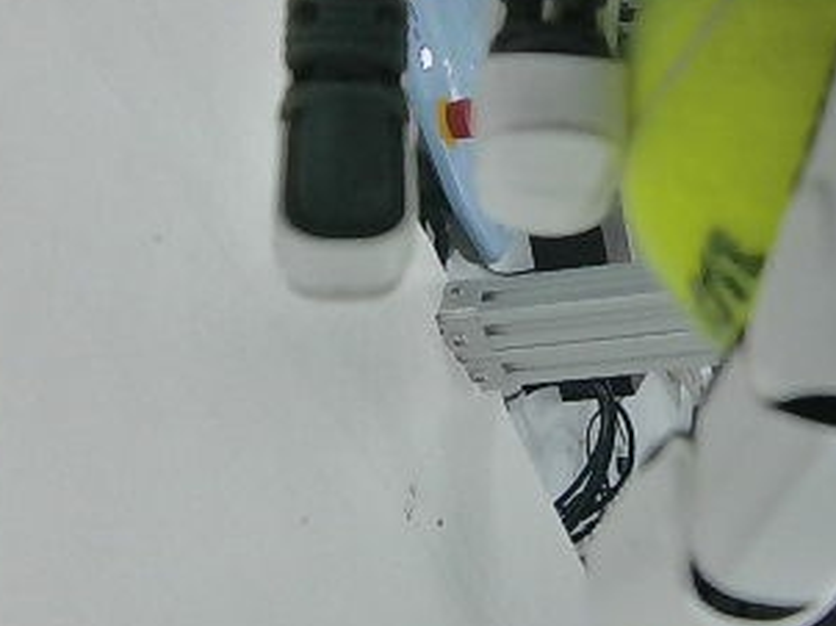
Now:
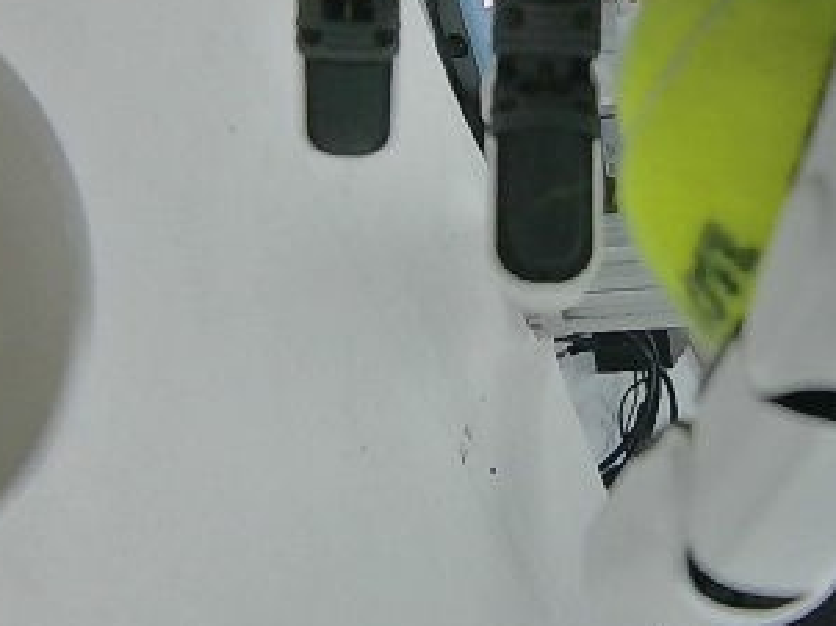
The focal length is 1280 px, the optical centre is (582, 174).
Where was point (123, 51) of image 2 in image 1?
[46, 183]
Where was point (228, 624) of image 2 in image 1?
out of view
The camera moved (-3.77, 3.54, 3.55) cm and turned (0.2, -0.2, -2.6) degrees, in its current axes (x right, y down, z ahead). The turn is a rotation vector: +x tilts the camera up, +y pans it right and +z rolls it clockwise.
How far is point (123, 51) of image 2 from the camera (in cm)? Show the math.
In image 1: (46, 183)
Lens distortion: small
With the camera's turn undone = (46, 183) rotated by (-0.2, 0.2, 2.6) degrees = (51, 163)
Disparity in y = 163 - 51 = 112 px
Pixels from centre = 163 - 174 = -11 px
Depth = (focal length * move down - pixels from centre * move ahead) / disparity = (1280 * 3.54 - (-11) * 3.55) / 112 = (4531.2 - (-39.05)) / 112 = 4570.25 / 112 = 40.8 cm
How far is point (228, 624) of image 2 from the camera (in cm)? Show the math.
In image 1: out of view, so can't triangulate
Depth ~ 43.1 cm
